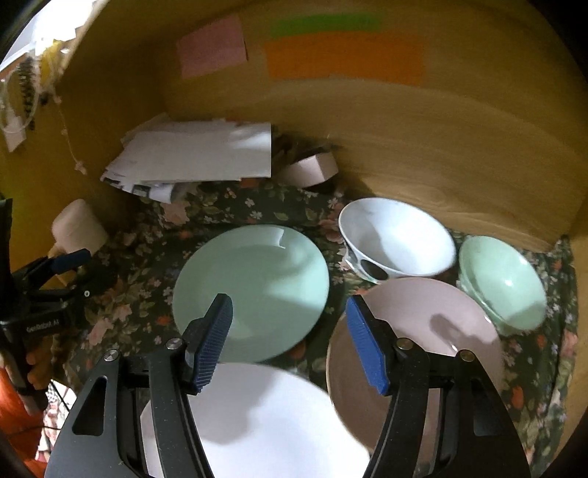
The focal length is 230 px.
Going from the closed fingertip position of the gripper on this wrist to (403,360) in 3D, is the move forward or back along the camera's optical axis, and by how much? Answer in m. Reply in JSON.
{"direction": "back", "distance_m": 0.066}

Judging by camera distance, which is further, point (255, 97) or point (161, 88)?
point (161, 88)

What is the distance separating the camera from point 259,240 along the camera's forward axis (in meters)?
0.303

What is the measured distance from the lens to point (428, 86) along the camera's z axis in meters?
0.176

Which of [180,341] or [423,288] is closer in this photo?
[180,341]

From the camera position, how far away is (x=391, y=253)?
0.906 ft

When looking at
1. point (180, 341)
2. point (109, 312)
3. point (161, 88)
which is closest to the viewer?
point (180, 341)

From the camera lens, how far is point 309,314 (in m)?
0.216

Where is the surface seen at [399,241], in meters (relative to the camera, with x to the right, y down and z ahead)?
(0.150, -0.004, 0.280)

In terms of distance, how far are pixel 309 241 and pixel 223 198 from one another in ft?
0.391

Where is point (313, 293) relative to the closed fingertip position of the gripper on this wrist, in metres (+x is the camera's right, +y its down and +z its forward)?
(0.026, 0.017, 0.106)

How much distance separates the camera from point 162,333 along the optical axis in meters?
0.222

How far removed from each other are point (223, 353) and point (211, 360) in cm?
14.1

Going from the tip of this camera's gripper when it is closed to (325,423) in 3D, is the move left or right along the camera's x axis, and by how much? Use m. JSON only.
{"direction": "right", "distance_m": 0.027}

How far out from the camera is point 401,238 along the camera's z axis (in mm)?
280

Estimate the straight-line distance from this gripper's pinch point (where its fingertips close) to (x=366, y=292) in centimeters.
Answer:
8.3

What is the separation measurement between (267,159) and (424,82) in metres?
0.211

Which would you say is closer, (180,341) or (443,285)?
(180,341)

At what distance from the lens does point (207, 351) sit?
7.5cm

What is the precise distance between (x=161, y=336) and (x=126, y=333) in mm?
62

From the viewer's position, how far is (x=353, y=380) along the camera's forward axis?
5.82 inches

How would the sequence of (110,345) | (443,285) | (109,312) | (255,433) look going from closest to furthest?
(255,433)
(443,285)
(110,345)
(109,312)

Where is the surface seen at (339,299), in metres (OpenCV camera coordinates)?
(0.055, 0.060, 0.235)

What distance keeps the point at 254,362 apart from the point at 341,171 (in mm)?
277

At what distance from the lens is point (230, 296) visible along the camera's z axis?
256 mm

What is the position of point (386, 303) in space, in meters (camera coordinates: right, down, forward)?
(0.087, 0.053, 0.183)

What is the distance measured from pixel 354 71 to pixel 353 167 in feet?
0.458
